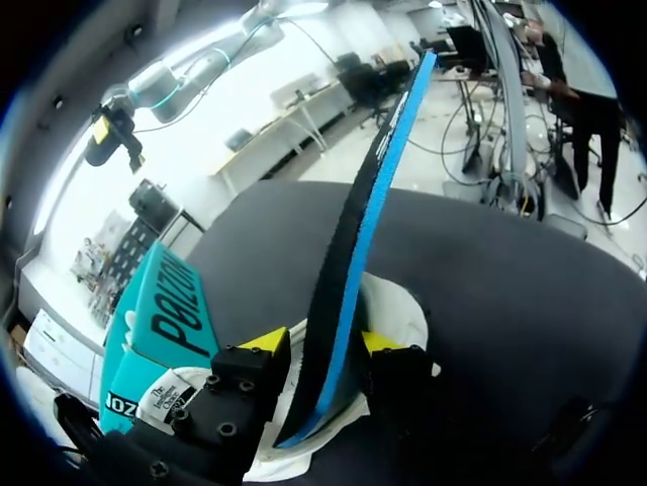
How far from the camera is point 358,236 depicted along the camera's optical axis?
0.08m

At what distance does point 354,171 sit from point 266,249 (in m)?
1.82

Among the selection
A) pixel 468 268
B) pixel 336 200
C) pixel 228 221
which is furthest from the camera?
pixel 228 221

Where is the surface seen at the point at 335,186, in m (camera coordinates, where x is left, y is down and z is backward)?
(-0.022, -0.129, -0.431)

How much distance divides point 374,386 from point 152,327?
0.28 meters

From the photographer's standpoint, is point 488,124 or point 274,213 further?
point 488,124

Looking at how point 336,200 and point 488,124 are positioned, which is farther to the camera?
point 488,124

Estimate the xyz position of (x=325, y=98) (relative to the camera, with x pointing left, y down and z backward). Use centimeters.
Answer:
(-0.5, -264.9, -309.2)

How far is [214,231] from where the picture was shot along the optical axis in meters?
0.66

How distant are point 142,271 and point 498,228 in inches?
29.45

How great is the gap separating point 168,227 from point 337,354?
8.515 feet

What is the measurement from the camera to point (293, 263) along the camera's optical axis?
0.34 meters

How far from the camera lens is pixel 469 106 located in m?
0.86

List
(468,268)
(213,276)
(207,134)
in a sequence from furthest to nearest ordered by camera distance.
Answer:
(207,134), (213,276), (468,268)

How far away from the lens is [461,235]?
0.22 metres

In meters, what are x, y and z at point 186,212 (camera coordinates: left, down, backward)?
(1.762, -0.471, -2.285)

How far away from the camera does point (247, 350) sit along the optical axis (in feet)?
0.28

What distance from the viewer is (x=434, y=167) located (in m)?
1.48

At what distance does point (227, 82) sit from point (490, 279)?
343.7 centimetres

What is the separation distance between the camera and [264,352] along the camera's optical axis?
3.40 inches

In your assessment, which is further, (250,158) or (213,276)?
(250,158)

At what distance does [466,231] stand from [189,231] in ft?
10.18

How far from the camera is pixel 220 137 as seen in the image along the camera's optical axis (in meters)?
2.35
